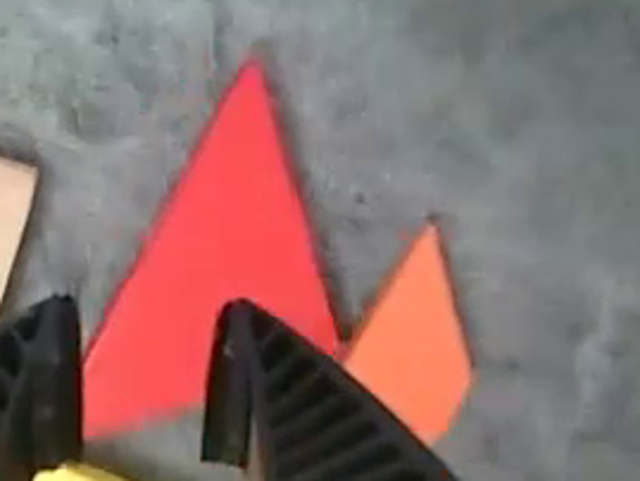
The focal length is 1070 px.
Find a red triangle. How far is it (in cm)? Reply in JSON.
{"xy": [229, 236], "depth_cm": 23.1}
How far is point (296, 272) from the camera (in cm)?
23.2
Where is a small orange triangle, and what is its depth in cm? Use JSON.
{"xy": [410, 355], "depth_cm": 23.3}
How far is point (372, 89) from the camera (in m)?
0.235
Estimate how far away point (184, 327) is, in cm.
23.3
